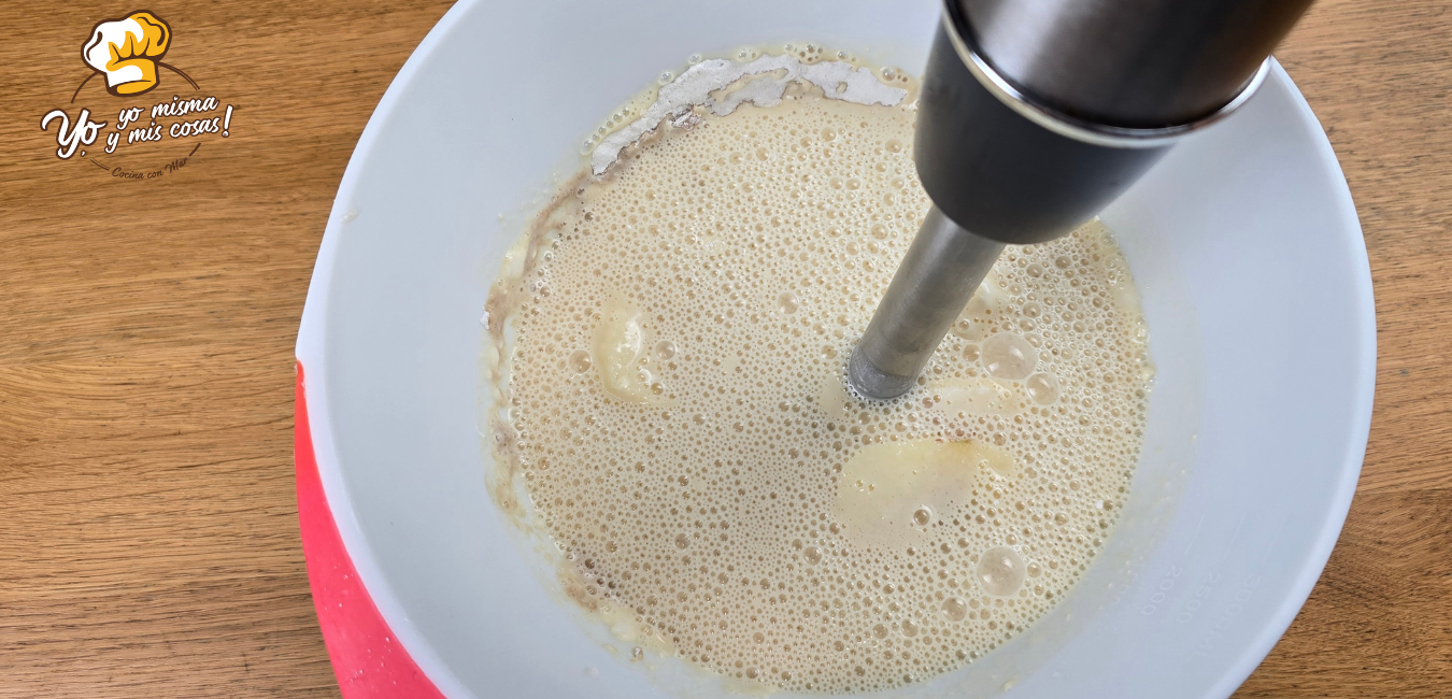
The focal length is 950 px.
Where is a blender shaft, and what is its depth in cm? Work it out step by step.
Pixel: (920, 305)
Edge pixels: (864, 394), (967, 231)
Size in pixels = √((967 - 864)² + (394 - 231)²) = 193 px
Real size ≈ 7.5 cm
Depth = focal length · real size / size in pixels = 950 · 7.5 / 193 = 36.9 cm
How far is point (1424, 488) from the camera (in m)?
0.480
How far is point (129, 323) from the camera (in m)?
0.524
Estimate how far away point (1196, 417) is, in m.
0.479
